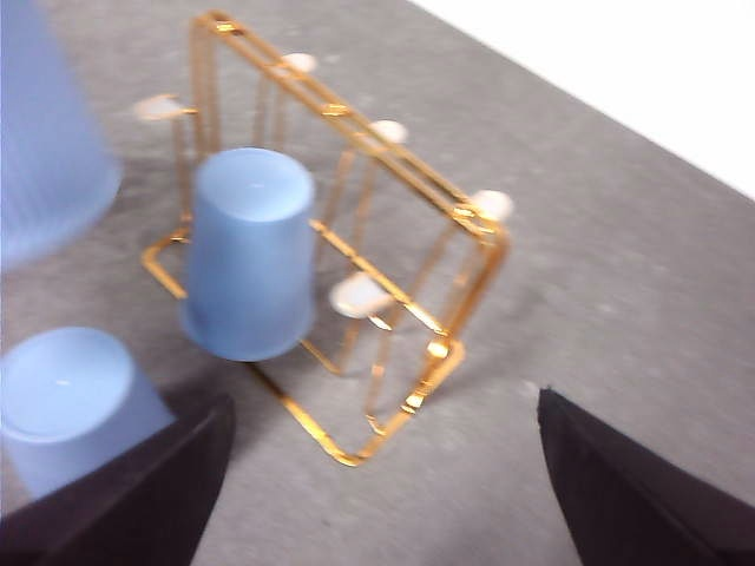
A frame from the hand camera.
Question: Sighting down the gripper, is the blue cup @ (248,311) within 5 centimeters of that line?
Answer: no

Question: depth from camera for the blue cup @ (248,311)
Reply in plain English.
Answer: Close to 29.6 centimeters.

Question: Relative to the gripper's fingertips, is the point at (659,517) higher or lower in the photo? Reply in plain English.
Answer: The point at (659,517) is lower in the photo.

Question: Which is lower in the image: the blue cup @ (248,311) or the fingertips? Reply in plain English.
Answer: The fingertips are lower in the image.

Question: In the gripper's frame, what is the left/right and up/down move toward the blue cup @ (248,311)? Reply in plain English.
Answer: The gripper should go 7.8 centimeters to the left and 5.1 centimeters down.

